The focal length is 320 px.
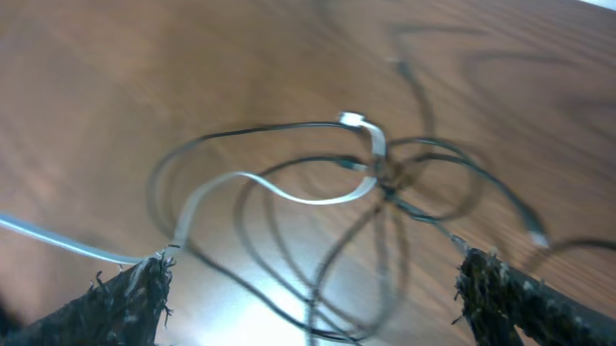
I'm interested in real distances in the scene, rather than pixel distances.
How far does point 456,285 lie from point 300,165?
297 millimetres

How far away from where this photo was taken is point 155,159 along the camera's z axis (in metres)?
0.44

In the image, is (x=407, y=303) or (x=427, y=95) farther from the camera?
(x=427, y=95)

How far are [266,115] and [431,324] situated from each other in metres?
0.30

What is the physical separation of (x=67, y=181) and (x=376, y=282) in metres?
0.49

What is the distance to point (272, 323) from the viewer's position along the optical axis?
0.35m

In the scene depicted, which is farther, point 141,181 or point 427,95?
point 141,181

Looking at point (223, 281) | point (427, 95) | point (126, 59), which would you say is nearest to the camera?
point (427, 95)

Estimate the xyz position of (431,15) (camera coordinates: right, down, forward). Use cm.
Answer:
(14.3, -18.3, 36.2)

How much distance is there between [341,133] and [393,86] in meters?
0.08

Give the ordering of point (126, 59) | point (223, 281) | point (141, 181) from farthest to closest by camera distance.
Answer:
point (126, 59)
point (141, 181)
point (223, 281)

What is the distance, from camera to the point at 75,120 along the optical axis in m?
0.51

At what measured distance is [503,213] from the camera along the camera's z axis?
30.4cm

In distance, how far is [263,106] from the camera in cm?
40.7

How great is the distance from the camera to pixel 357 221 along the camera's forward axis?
0.34 meters

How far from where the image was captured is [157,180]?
1.431 ft

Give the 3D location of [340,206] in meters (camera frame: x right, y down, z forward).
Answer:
(0.036, 0.038, 0.353)

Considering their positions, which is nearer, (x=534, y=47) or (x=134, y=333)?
(x=134, y=333)

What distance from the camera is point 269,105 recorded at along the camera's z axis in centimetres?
40.5

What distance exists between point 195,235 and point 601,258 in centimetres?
42.1

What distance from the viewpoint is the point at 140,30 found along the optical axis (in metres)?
0.50

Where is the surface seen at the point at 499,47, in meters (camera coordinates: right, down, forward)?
(0.204, -0.133, 0.333)

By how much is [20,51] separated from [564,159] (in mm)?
873
